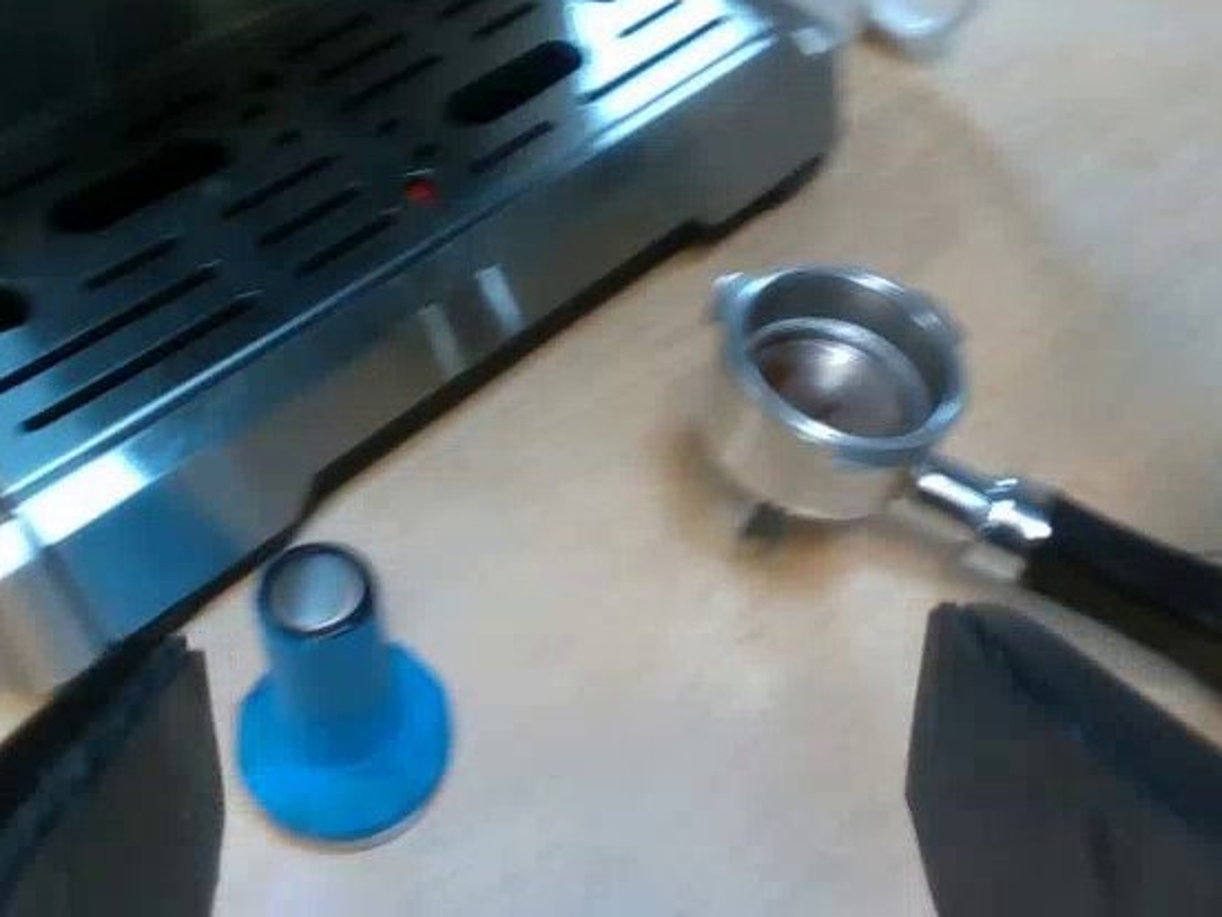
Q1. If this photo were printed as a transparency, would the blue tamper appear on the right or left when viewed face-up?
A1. Left.

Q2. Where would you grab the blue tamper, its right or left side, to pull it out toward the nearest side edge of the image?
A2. Left.

